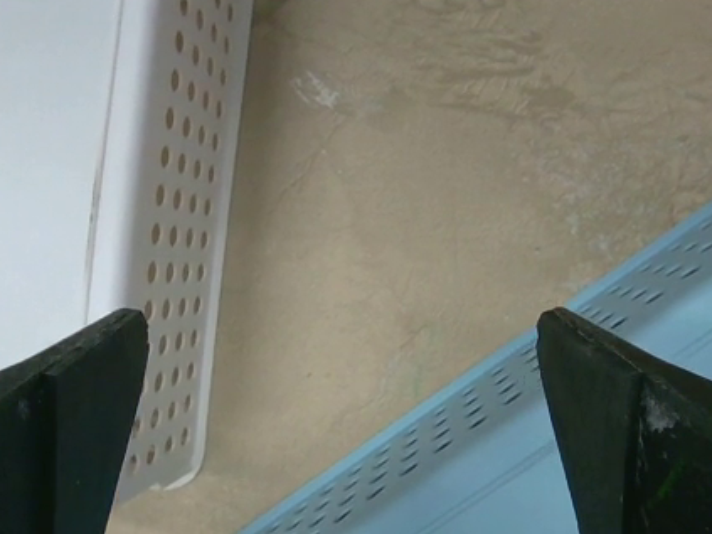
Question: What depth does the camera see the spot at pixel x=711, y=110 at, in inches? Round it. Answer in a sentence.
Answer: The spot at pixel x=711, y=110 appears at a camera distance of 11 inches.

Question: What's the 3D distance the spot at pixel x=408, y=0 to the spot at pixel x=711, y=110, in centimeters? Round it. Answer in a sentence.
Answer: distance from the spot at pixel x=408, y=0 to the spot at pixel x=711, y=110 is roughly 14 centimeters

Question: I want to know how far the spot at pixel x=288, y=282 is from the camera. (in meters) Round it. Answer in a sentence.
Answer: The spot at pixel x=288, y=282 appears at a camera distance of 0.31 meters.

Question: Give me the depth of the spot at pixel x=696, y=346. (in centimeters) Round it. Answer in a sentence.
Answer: Looking through the camera, the spot at pixel x=696, y=346 is about 21 centimeters away.

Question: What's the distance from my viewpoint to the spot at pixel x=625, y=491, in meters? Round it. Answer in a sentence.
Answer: The z-distance from the camera to the spot at pixel x=625, y=491 is 0.11 meters.

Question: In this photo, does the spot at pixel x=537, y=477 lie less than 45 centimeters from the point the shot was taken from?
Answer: yes

